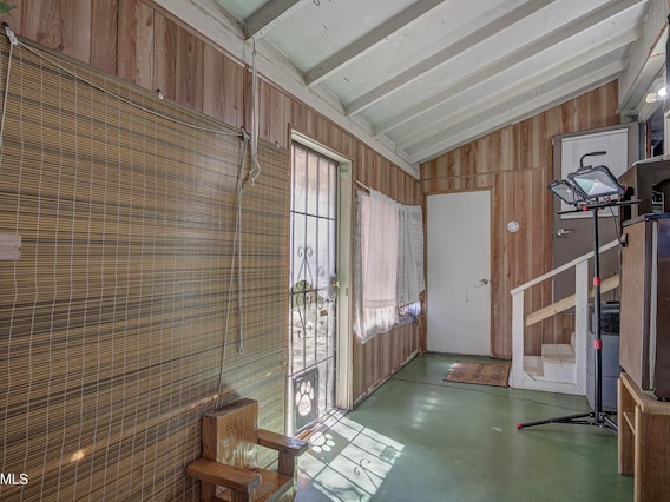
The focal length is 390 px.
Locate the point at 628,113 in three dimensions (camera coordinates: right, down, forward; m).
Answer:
(3.06, -1.44, 4.24)

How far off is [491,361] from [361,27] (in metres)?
4.02

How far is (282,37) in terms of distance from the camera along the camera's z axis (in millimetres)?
2084

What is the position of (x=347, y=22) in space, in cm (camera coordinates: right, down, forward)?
(6, -123, 212)

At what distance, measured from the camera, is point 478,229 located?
502 centimetres

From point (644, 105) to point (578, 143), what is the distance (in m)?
0.67

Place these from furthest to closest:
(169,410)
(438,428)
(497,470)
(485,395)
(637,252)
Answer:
(485,395) → (438,428) → (497,470) → (637,252) → (169,410)

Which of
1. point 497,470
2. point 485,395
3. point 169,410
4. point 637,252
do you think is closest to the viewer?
point 169,410

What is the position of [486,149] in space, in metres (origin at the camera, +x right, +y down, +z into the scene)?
(1.88, -1.27, 4.98)

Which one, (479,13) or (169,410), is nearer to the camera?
(169,410)

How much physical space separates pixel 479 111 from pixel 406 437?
3076 millimetres

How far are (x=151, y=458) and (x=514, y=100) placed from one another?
4.35m

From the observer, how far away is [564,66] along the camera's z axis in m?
3.61

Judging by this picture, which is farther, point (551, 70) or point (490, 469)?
point (551, 70)

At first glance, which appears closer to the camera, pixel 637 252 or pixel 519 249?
pixel 637 252

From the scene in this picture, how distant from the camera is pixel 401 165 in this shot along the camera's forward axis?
14.6ft

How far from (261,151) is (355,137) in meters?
1.39

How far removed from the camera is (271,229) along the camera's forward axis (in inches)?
83.3

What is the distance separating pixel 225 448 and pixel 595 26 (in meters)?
3.64

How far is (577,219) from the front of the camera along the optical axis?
4431mm

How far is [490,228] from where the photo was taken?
16.2ft

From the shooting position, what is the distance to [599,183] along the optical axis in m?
2.45

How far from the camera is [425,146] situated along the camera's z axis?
4.62 m
